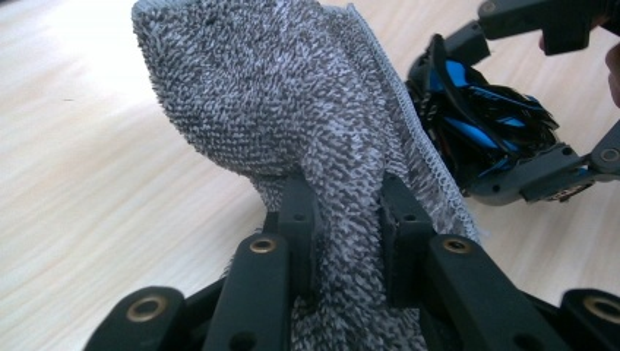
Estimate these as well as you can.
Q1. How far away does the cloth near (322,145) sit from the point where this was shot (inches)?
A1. 3.5 in

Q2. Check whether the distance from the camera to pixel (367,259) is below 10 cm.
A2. yes

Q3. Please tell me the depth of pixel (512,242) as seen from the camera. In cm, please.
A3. 22.6 cm

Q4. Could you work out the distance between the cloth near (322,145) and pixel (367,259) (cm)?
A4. 3.3 cm

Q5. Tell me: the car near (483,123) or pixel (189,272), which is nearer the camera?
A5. the car near (483,123)

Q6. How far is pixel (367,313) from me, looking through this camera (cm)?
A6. 7.6 cm

